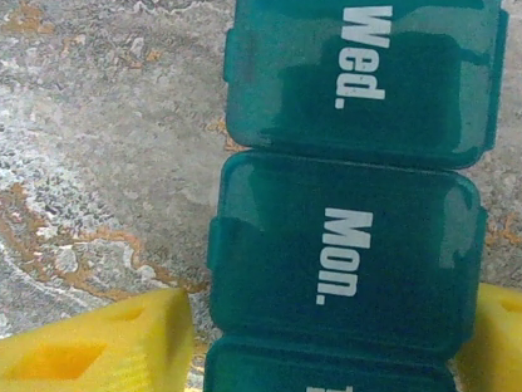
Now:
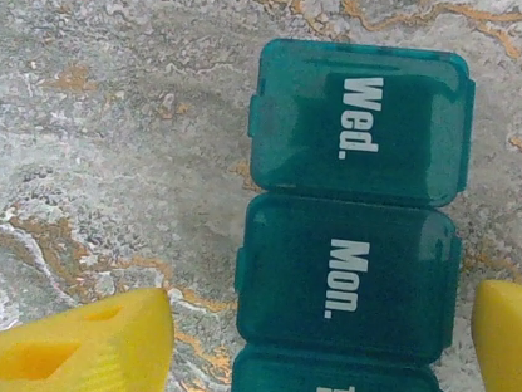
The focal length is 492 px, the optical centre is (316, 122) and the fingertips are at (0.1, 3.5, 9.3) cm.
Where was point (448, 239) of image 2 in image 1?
[471, 208]
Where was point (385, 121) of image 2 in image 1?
[395, 61]
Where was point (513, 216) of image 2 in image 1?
out of view
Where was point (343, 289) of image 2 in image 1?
[339, 270]
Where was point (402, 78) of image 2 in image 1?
[416, 7]
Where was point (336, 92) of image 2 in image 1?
[333, 24]
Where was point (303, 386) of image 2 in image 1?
[289, 385]
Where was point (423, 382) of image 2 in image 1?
[436, 382]
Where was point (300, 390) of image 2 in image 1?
[286, 389]
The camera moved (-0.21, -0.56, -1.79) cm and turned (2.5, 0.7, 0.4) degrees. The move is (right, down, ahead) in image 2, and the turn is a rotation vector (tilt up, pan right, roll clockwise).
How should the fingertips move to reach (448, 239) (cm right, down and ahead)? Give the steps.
Same point in image 1: (471, 208)
Lens distortion: small
Corrected for the turn = (471, 208) rotated by (-2.5, -0.7, -0.4) degrees = (466, 229)
Shift in x = 466 - 448 = 18 px
Pixels from centre = 466 - 316 = 150 px
Depth = (focal length · move right - pixels from centre · move ahead) / shift = (492 · (-0.21) - 150 · (-1.79)) / 18 = (-103.32 - (-268.5)) / 18 = 165.18 / 18 = 9.2 cm
Right of the camera = (x - centre x) · depth / focal length = (448 - 316) · 9.2 / 492 = 2.5 cm
Down from the camera = (y - centre y) · depth / focal length = (239 - 122) · 9.2 / 492 = 2.2 cm
Offset = (right, down, depth) - fingertips = (2.5, 2.2, 9.2) - (0.1, 3.5, 9.3) = (2.4, -1.3, -0.1) cm
Is that point where the fingertips would close? maybe
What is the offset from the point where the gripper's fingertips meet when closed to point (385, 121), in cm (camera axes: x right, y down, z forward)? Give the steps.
Same point in image 1: (395, 61)
Lens distortion: small
Corrected for the turn = (395, 61) rotated by (-2.5, -0.7, -0.4) degrees = (388, 82)
Shift in y = 82 - 121 = -39 px
Pixels from centre = 82 - 122 = -40 px
Depth = (focal length · move down - pixels from centre · move ahead) / shift = (492 · (-0.56) - (-40) · (-1.79)) / (-39) = (-275.52 - 71.6) / (-39) = -347.12 / (-39) = 8.9 cm
Right of the camera = (x - centre x) · depth / focal length = (385 - 316) · 8.9 / 492 = 1.2 cm
Down from the camera = (y - centre y) · depth / focal length = (121 - 122) · 8.9 / 492 = 0.0 cm
Offset = (right, down, depth) - fingertips = (1.2, 0.0, 8.9) - (0.1, 3.5, 9.3) = (1.1, -3.5, -0.4) cm
Is that point where the fingertips would close? no
